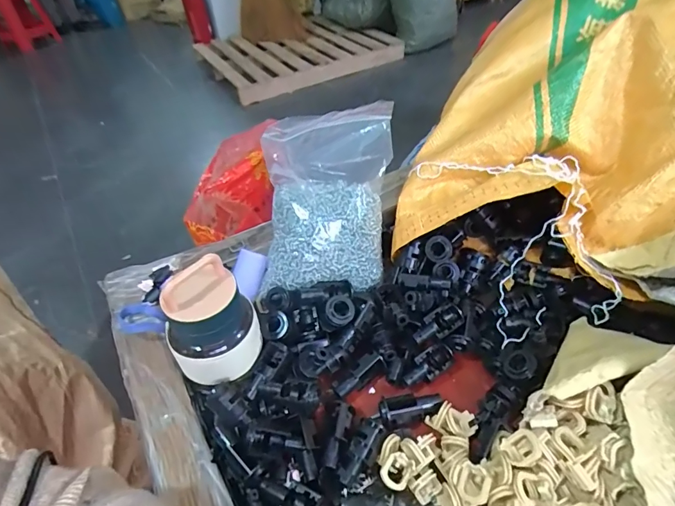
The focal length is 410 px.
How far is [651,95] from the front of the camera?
0.368 metres

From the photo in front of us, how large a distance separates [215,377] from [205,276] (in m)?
0.089

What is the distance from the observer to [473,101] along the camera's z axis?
463mm

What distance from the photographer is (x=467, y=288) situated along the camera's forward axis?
17.42 inches

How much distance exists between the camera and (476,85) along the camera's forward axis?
46.3 cm

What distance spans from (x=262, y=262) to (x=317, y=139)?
14.3 cm

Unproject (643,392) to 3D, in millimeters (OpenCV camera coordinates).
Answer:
(223, 101, 299)

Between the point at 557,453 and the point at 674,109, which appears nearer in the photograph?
the point at 557,453

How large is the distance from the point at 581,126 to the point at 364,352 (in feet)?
0.991

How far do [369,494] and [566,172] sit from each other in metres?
0.331

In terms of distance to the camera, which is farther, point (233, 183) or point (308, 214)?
point (233, 183)

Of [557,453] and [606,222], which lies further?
[606,222]

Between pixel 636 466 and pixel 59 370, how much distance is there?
83.9 cm

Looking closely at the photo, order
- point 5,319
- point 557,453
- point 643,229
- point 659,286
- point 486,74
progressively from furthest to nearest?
point 5,319
point 486,74
point 643,229
point 659,286
point 557,453

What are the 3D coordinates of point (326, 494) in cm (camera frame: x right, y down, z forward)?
(-0.8, 18.0, 30.6)

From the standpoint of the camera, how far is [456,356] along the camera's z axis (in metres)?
0.396

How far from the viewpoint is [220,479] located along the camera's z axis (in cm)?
32.0

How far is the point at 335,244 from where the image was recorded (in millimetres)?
411

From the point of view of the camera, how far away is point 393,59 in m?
2.661

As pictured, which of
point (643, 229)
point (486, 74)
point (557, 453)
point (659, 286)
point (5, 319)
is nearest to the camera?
point (557, 453)

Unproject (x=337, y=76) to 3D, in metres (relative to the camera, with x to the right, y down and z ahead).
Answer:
(0.002, -1.179, 2.747)

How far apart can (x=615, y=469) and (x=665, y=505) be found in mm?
30

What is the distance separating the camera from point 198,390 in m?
0.370
